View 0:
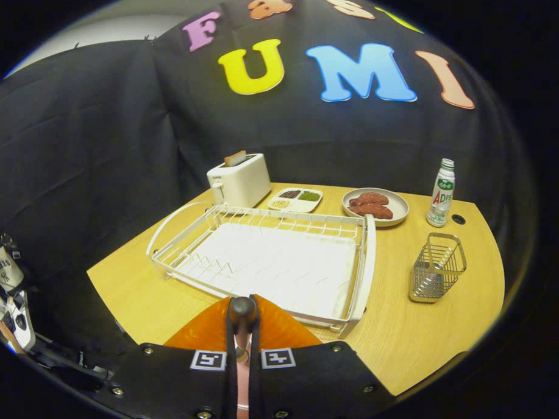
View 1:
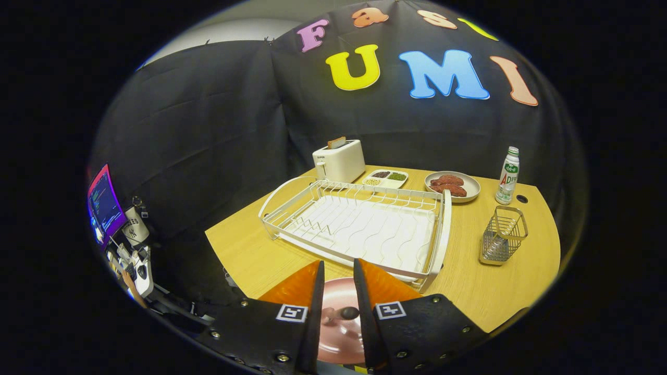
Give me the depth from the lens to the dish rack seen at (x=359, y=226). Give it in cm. 40.6
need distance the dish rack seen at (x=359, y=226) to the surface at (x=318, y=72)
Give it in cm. 94.6
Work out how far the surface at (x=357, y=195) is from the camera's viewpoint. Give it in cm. 57.2
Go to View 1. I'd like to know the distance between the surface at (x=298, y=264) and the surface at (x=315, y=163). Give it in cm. 42.5
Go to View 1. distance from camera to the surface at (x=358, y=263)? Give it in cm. 12.7
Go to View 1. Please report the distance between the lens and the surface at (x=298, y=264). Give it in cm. 32.8
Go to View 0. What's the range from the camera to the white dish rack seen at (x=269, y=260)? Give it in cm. 39.6
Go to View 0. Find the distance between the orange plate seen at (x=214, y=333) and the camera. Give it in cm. 7.9
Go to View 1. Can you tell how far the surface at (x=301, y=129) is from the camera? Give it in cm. 100.6
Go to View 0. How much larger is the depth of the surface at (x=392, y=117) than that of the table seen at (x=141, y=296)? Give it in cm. 23.8
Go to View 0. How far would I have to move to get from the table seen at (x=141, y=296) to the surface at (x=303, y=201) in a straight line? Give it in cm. 55.2
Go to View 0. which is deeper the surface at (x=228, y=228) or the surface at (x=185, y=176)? surface at (x=185, y=176)
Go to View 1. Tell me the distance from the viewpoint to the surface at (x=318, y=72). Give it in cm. 72.1
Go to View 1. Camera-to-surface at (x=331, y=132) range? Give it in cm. 90.4
